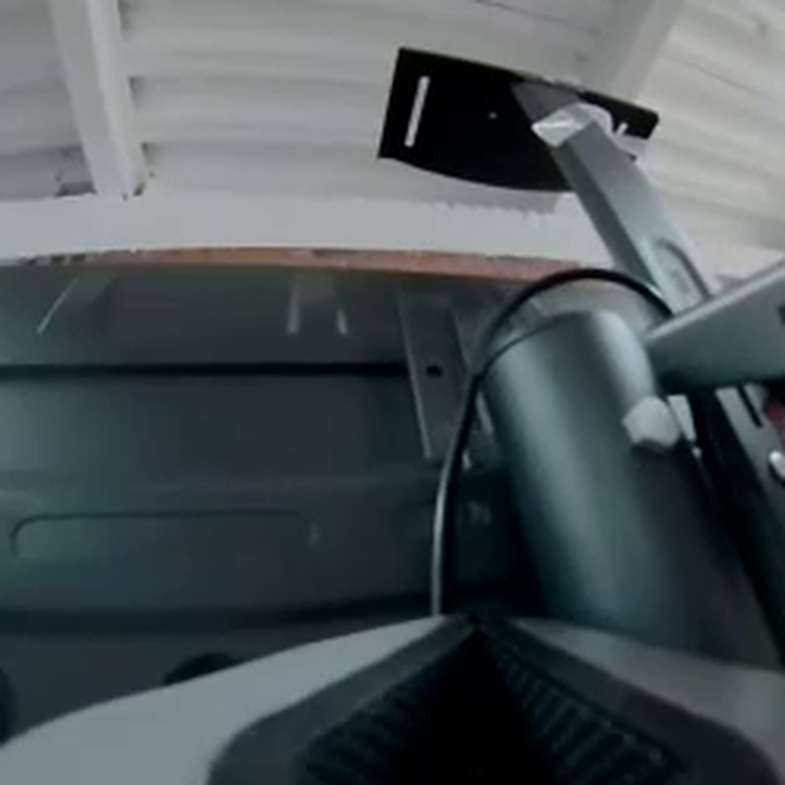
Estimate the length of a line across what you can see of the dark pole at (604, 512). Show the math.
Physical size ≈ 4.8 cm
Endpoints: (526, 547), (698, 472)
Size in the image = √((698 - 526)² + (547 - 472)²) = 188 px
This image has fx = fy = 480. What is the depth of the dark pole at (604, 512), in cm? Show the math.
Depth = focal length × physical size / size in the image = 480 × 4.8 / 188 = 12.3 cm
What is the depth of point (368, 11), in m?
1.082
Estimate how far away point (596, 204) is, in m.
0.258
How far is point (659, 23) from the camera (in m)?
1.071
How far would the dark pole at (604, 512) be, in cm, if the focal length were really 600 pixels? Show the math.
Depth = focal length × physical size / size in the image = 600 × 4.8 / 188 = 15.3 cm
